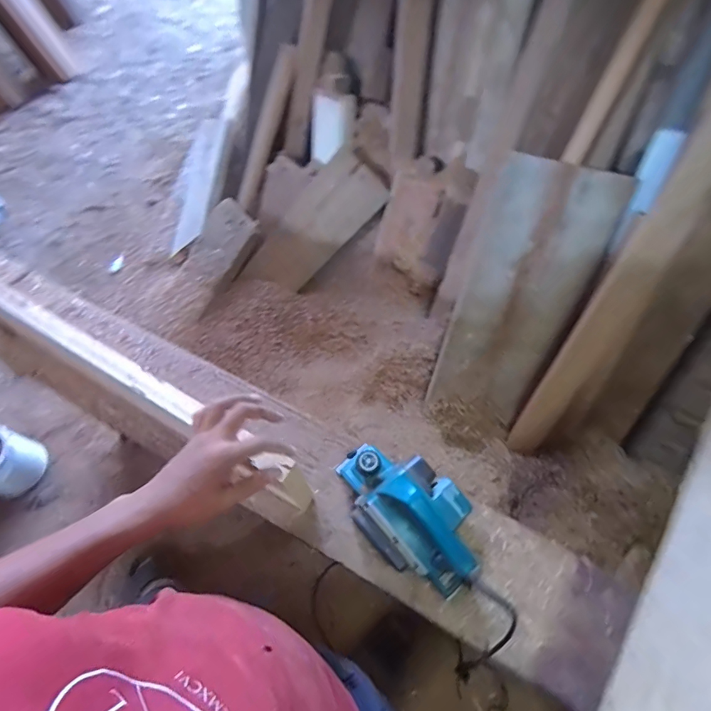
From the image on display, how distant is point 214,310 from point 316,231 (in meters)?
0.48

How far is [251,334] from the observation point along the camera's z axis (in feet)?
4.81

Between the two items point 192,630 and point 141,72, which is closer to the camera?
point 192,630

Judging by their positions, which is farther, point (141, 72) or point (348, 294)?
point (141, 72)

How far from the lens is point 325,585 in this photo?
4.120 ft

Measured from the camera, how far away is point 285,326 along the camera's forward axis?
1447 mm

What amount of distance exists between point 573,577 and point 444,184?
946 mm

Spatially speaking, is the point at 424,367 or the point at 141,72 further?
the point at 141,72

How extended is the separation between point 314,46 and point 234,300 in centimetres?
78.4

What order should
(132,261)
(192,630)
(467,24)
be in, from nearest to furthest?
(192,630) < (467,24) < (132,261)

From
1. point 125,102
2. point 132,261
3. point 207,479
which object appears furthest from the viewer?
point 125,102

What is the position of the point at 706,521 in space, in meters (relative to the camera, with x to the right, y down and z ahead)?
(0.454, 0.214, 0.549)

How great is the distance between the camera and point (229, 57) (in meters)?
2.31

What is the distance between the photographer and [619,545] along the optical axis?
42.74 inches

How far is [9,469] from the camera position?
4.387 ft

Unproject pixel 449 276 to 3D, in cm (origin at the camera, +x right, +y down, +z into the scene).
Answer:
(25.1, -21.1, 112.9)

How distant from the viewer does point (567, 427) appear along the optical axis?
1.14 m

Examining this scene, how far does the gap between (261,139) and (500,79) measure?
0.75m

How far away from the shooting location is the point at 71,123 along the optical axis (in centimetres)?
219.4

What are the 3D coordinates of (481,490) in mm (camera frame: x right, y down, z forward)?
(306, 328, 1028)

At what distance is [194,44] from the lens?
2308 millimetres

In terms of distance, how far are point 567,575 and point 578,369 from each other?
1.739 feet

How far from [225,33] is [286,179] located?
5.188 feet
